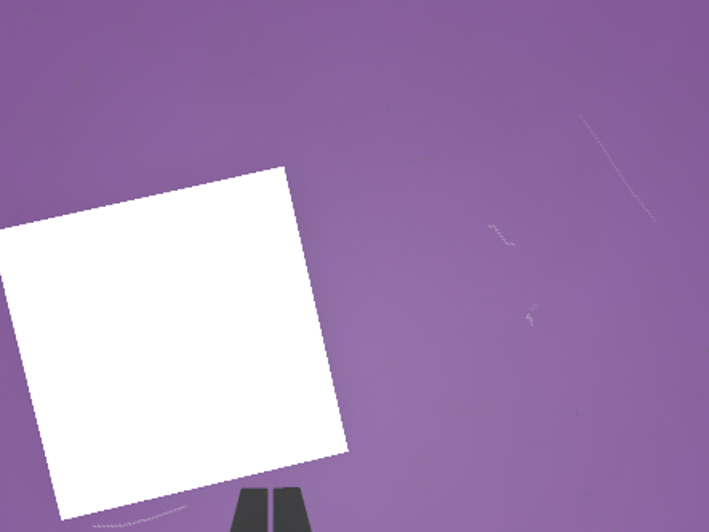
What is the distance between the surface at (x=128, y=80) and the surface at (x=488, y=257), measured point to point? about 9.9 cm
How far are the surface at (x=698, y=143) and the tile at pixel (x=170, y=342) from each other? about 14.1 cm
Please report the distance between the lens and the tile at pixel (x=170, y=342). about 16.4 cm
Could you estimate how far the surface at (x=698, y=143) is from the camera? about 18.3 cm
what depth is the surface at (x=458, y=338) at about 17.7 cm
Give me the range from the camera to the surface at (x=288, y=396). about 16.8 cm
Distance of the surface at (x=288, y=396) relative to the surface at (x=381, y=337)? about 2.7 cm
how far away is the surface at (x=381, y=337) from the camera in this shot about 17.5 cm
